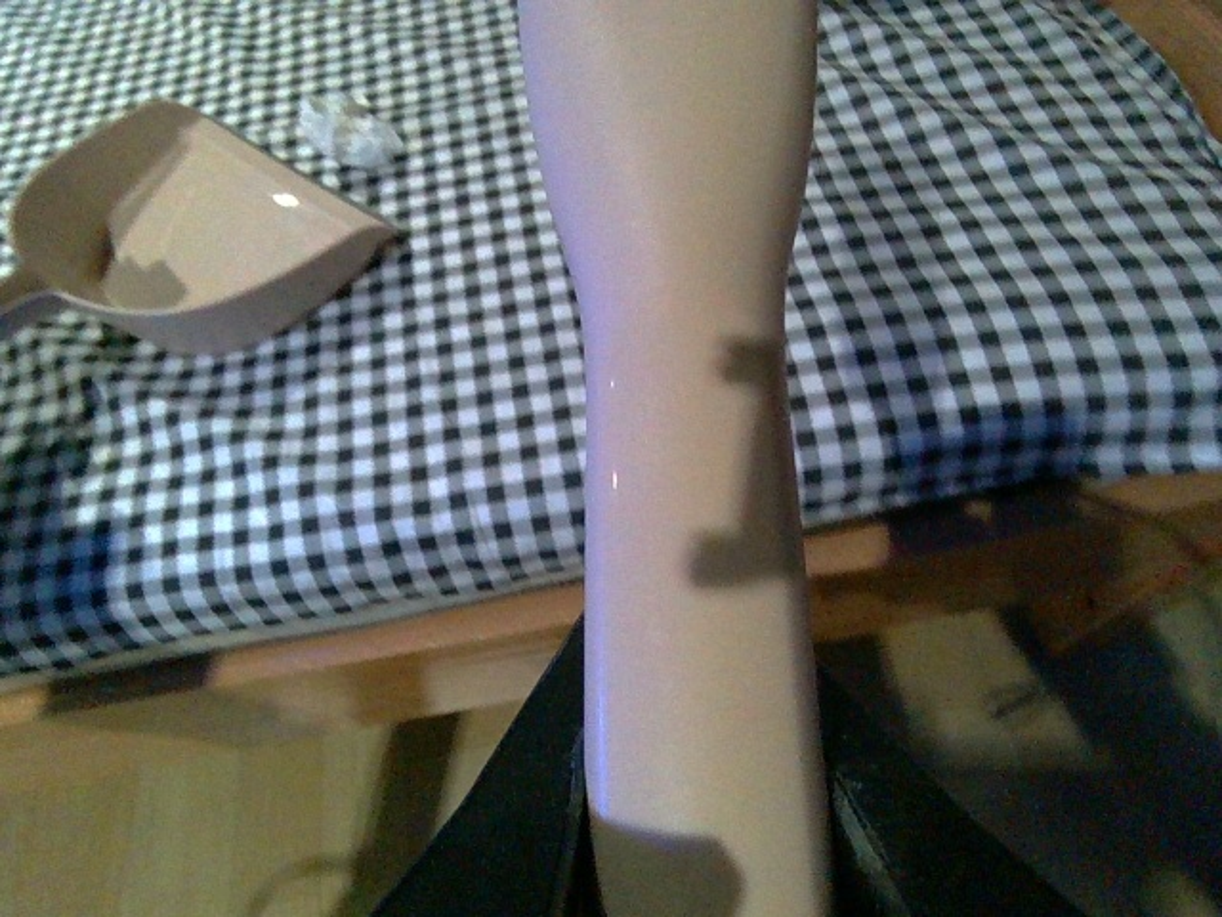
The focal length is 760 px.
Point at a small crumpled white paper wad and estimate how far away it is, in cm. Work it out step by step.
Position in the image: (348, 130)
Edge pixels: (303, 102), (388, 163)
Size in pixels = sqrt((388 - 303)^2 + (163 - 102)^2) = 105 px
Physical size ≈ 6.8 cm
Depth = focal length * physical size / size in pixels = 760 * 6.8 / 105 = 49.2 cm
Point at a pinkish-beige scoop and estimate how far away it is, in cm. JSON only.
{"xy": [188, 230], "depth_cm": 52.9}
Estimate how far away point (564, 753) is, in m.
0.076
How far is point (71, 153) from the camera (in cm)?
50.9
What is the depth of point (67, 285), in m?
0.467
